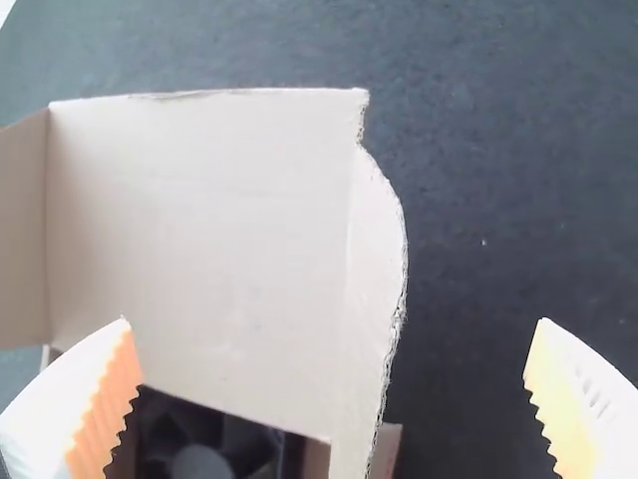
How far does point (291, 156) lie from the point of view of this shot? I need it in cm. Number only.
18.6
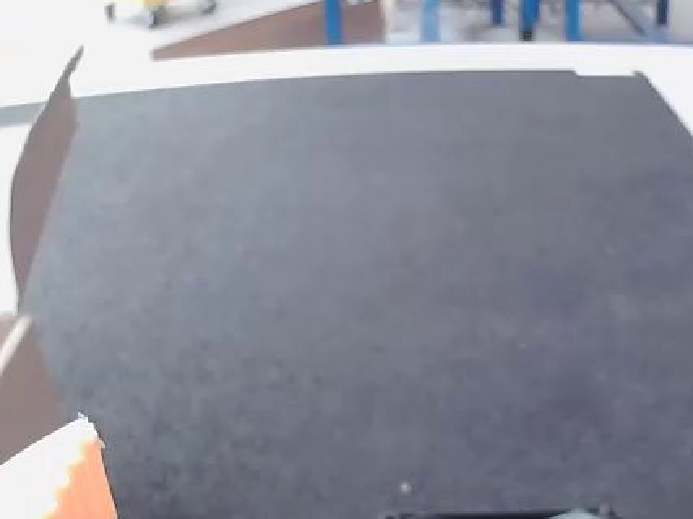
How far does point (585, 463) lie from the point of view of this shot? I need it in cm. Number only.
38.6
